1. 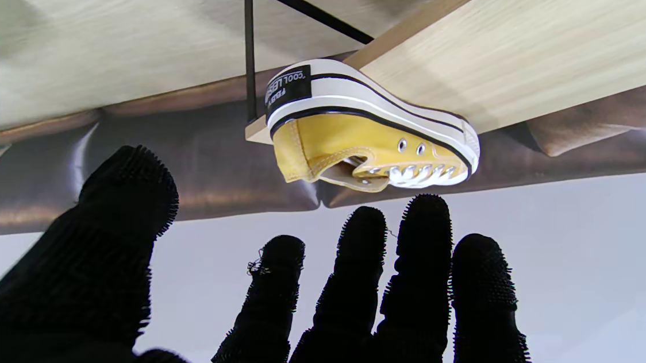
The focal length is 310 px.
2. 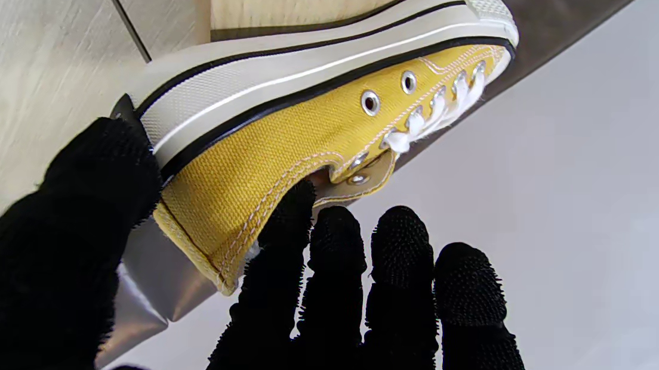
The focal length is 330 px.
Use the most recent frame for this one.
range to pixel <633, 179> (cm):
20.7
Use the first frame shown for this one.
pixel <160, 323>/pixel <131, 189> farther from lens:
pixel <160, 323>
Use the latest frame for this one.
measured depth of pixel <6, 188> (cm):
36.2
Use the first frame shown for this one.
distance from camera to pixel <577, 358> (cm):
30.8
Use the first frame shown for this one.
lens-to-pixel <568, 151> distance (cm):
35.4
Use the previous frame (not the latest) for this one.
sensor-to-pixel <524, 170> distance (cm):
36.3
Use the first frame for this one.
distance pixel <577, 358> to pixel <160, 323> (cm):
54.6
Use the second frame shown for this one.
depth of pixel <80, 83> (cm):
29.8
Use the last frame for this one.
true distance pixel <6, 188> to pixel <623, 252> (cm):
58.6
